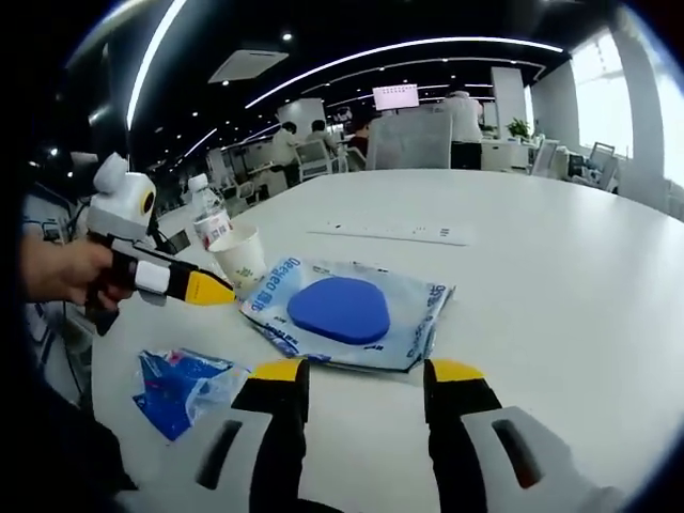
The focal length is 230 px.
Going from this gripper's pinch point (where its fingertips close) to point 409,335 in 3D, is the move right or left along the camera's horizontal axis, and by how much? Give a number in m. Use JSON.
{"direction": "right", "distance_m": 0.031}

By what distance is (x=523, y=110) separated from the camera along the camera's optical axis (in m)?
3.059

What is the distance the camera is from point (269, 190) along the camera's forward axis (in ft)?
12.672

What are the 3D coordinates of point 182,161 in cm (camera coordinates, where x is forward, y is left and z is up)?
(379.9, 431.9, 240.0)

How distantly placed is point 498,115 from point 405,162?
457.8 cm

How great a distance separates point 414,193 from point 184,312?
1.877 feet

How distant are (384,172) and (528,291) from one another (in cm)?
80.2

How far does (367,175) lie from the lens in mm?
868

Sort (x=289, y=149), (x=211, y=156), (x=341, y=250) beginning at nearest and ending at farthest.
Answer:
1. (x=341, y=250)
2. (x=289, y=149)
3. (x=211, y=156)

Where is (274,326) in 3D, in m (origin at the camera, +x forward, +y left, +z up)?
(0.215, 0.089, -0.068)

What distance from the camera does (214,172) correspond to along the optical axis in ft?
14.470

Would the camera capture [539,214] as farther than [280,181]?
No

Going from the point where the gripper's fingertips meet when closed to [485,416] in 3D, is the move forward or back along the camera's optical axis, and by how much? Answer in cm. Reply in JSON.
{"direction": "back", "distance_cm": 7.5}

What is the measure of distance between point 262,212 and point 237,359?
58.9 cm

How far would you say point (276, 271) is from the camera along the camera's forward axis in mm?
271

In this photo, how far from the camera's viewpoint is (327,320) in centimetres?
21.2

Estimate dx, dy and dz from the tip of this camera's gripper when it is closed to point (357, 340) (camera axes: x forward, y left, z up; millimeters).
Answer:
(61, 14, -14)

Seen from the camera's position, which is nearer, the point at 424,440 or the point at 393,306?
the point at 424,440

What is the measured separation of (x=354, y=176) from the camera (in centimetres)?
89.6

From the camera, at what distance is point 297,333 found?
0.210 m

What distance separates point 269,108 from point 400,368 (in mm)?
6140

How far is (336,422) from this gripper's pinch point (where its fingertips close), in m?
0.070

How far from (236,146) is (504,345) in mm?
6131

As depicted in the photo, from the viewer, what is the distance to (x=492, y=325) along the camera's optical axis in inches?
7.20

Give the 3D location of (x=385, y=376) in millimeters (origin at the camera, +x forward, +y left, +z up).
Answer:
(164, -20, -93)

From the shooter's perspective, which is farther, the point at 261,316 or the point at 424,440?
the point at 261,316

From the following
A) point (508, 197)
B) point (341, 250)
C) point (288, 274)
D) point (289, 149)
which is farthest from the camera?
point (289, 149)
